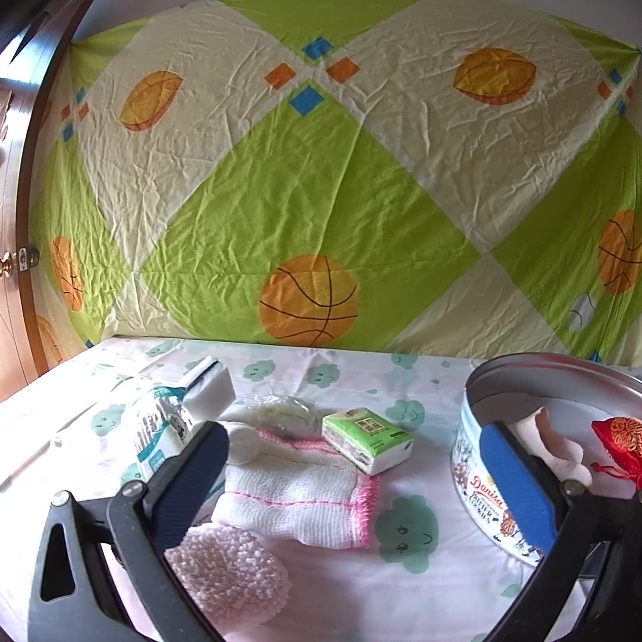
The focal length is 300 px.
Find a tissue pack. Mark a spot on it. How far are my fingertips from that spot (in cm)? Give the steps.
Where the fingertips would meet: at (352, 416), depth ≈ 13.1 cm
Tissue pack: at (367, 439), depth ≈ 23.3 cm
Forward = object depth - fingertip depth = 23.3 - 13.1 = 10.2 cm
Right of the fingertips ≈ 1.1 cm
Down from the fingertips ≈ 4.7 cm
Distance = √(forward² + right² + down²) = √(10.2² + 1.1² + 4.7²) = 11.3 cm
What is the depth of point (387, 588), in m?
0.132
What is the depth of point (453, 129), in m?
0.323
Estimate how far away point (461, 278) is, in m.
0.413
